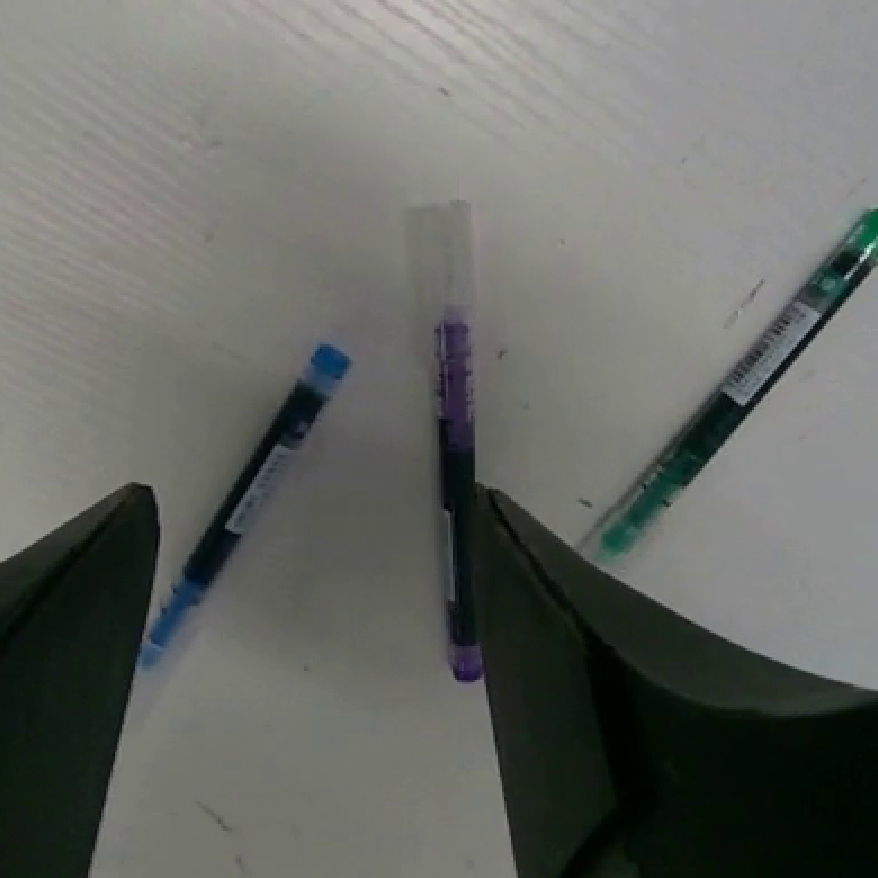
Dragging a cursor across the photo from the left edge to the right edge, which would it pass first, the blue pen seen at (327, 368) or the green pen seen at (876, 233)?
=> The blue pen
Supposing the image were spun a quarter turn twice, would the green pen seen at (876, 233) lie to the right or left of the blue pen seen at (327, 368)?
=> Left
